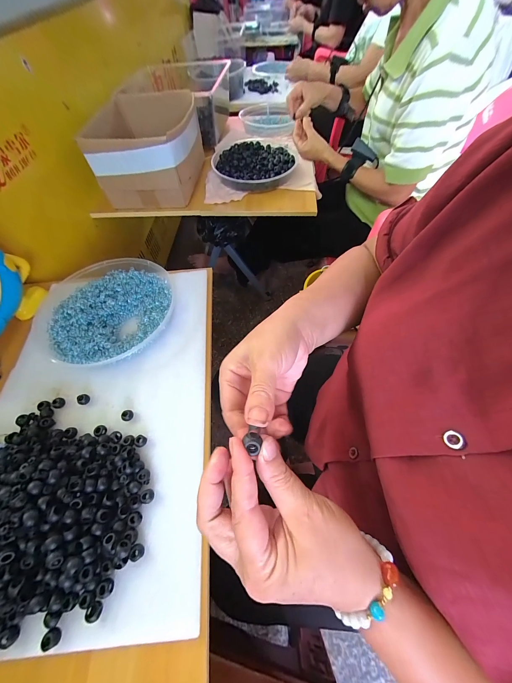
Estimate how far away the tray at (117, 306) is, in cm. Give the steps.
Endpoints: (52, 311), (172, 311)
Actual size ≈ 21.6 cm
Size in pixels = 172 - 52 = 120 px
Focal length ≈ 240 px
Depth = focal length · actual size / size in pixels = 240 · 21.6 / 120 = 43.2 cm
